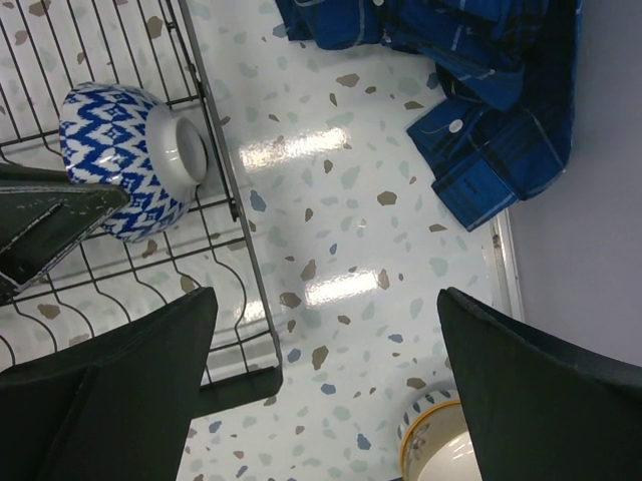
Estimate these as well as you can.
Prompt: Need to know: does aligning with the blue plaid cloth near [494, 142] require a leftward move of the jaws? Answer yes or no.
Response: No

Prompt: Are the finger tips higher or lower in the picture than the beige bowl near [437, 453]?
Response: Higher

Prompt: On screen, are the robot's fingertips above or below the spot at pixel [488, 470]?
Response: Above

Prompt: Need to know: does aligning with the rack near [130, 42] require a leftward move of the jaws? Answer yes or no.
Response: Yes

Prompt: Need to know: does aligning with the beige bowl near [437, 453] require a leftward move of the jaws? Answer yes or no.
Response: No

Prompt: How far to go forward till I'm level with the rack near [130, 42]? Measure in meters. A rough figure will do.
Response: 0.27m

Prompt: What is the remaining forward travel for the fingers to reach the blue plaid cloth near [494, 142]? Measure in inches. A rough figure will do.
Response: 8in

